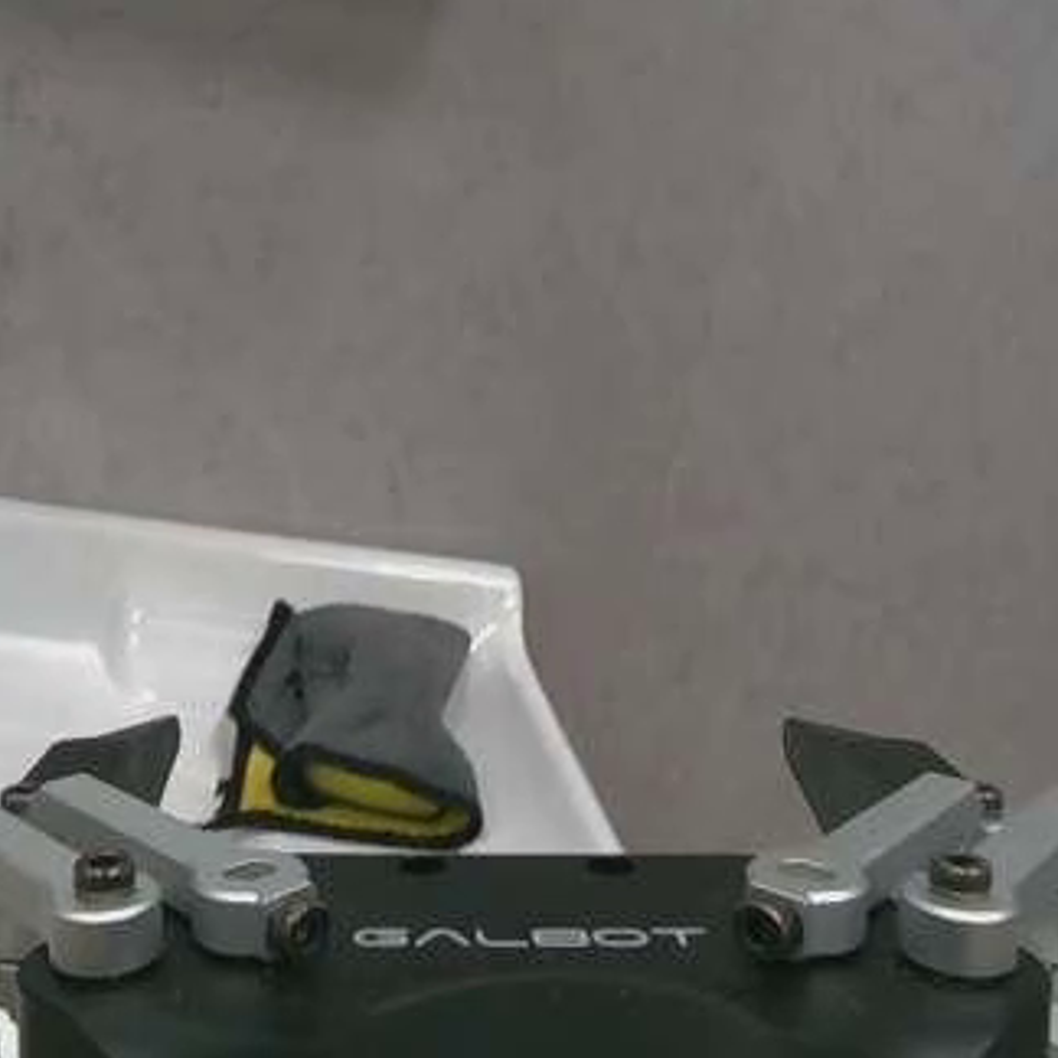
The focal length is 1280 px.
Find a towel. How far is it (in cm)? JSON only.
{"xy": [360, 720], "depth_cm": 57.0}
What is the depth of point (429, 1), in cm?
62.7
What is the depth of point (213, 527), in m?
0.70
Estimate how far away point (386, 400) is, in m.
0.69
